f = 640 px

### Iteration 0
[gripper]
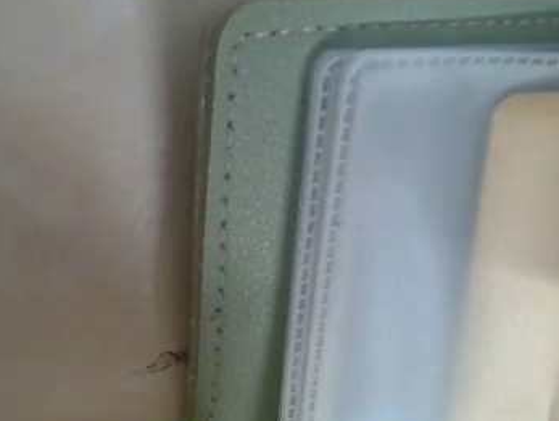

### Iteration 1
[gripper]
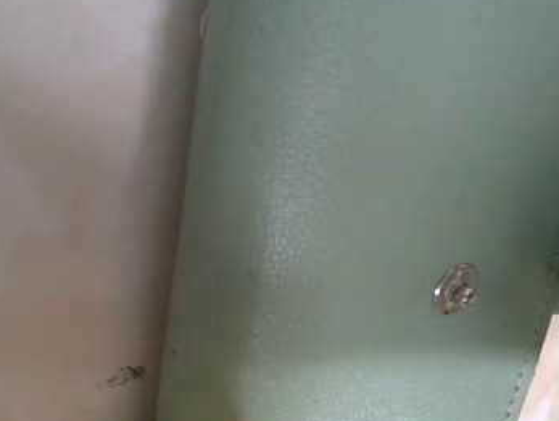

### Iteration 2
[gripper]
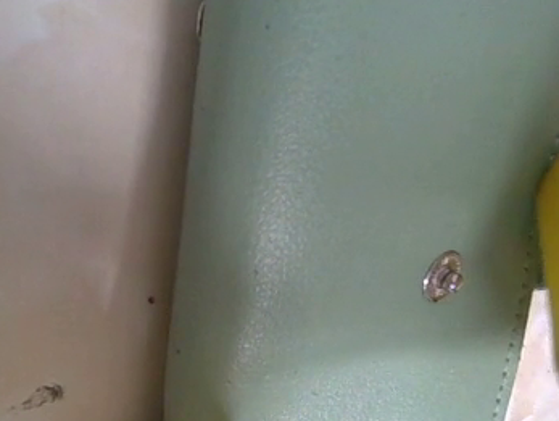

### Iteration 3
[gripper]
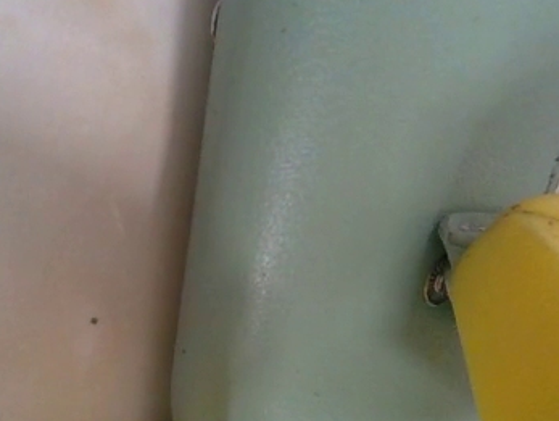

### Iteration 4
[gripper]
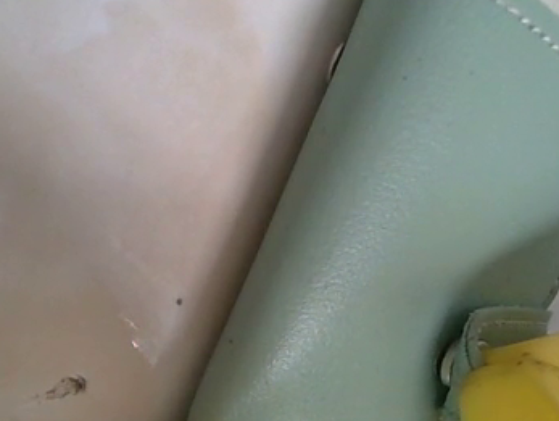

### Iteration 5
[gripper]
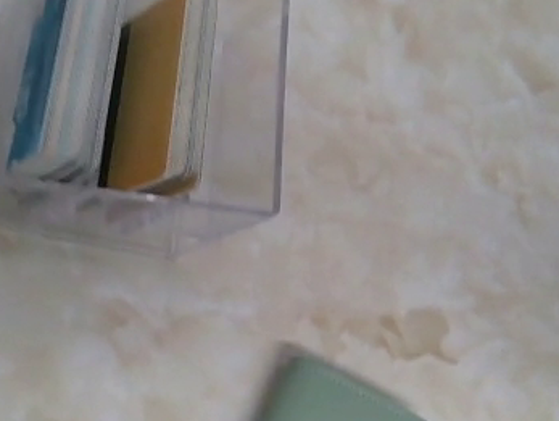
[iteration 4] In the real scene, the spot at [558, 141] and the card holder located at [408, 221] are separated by 1.2 inches, point to point.
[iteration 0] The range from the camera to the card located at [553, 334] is 3.9 inches.
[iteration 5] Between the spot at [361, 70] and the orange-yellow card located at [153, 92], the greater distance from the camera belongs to the spot at [361, 70].
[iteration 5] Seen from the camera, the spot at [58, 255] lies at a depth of 10.1 inches.
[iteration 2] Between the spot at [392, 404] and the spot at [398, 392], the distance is 0.1 inches.
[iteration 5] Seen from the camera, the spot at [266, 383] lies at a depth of 10.9 inches.
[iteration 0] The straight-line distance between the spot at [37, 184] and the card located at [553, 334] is 3.0 inches.
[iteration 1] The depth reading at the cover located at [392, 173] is 3.5 inches.
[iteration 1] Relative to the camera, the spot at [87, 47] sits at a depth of 2.8 inches.
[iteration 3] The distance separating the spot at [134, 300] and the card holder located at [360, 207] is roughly 1.3 inches.
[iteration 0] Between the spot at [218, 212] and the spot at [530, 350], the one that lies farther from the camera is the spot at [530, 350].
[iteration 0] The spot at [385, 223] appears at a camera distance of 3.2 inches.
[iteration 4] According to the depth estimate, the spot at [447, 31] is 3.5 inches from the camera.
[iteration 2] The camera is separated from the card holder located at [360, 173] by 3.6 inches.
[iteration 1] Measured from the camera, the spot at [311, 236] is 3.3 inches away.
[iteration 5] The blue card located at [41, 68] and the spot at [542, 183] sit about 11.4 inches from each other.
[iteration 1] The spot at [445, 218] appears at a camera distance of 3.9 inches.
